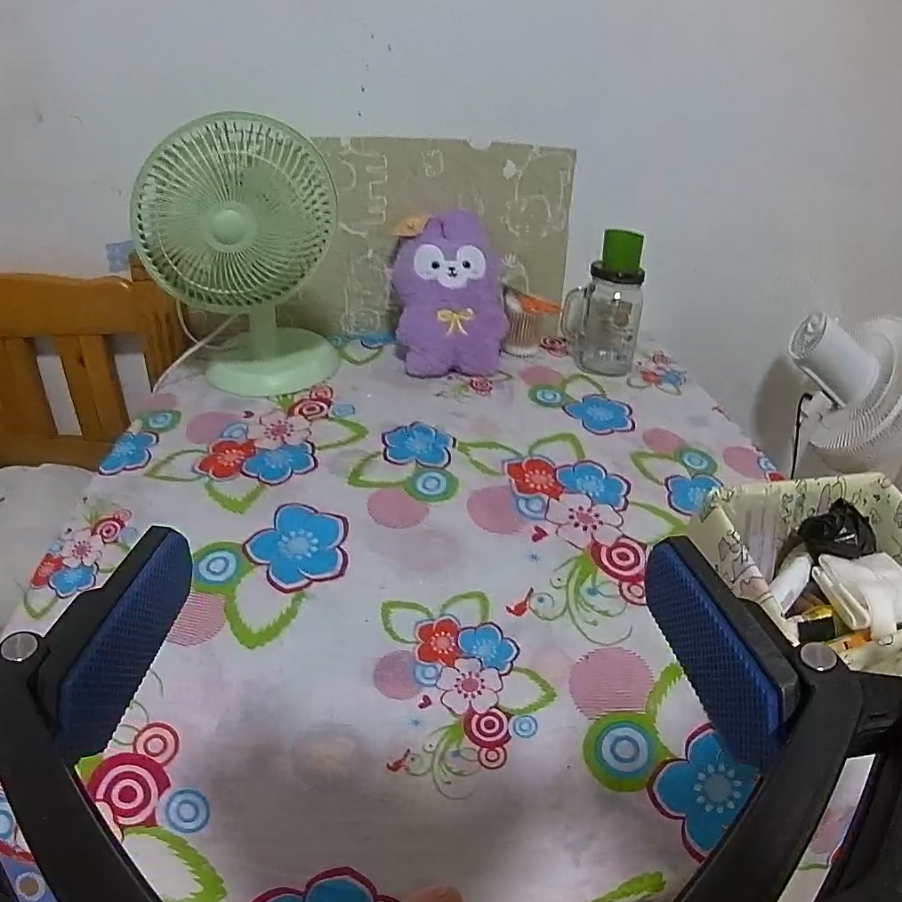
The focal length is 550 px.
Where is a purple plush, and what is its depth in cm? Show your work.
Location: (450, 297)
Opposite edges: (395, 298), (503, 292)
Apparent size = √((503 − 395)² + (298 − 292)²) = 108 px
Actual size ≈ 13.9 cm
Depth = focal length × actual size / apparent size = 550 × 13.9 / 108 = 70.8 cm
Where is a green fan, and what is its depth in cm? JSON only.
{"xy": [241, 261], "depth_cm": 52.3}
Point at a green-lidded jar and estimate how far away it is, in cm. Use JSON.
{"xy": [612, 306], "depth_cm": 66.6}
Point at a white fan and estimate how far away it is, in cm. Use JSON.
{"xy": [864, 386], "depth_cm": 67.6}
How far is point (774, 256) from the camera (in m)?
0.78
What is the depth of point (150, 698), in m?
0.27
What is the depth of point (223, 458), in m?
0.52
